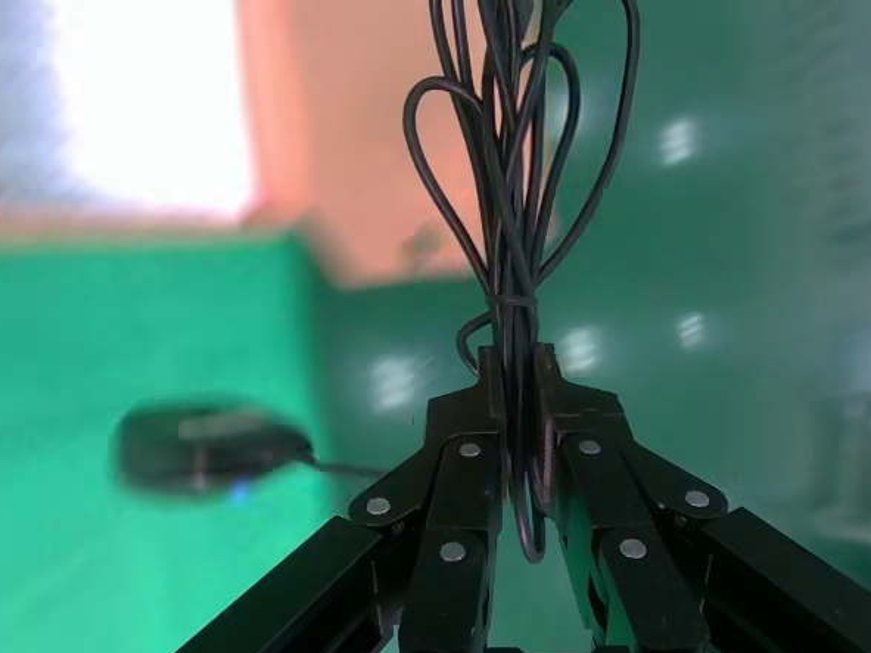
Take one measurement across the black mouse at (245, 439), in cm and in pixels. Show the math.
Actual size ≈ 5.3 cm
Opposite edges: (243, 402), (248, 483)
Size in pixels = sqrt((248 - 243)^2 + (483 - 402)^2) = 81 px
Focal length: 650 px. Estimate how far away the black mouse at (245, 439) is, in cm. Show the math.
Distance from the camera = focal length * actual size / size in pixels = 650 * 5.3 / 81 = 42.5 cm
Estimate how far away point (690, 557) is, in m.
0.097
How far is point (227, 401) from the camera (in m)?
0.412
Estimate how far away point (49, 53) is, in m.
0.332
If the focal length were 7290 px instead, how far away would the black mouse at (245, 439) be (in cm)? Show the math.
Distance from the camera = focal length * actual size / size in pixels = 7290 * 5.3 / 81 = 477.0 cm
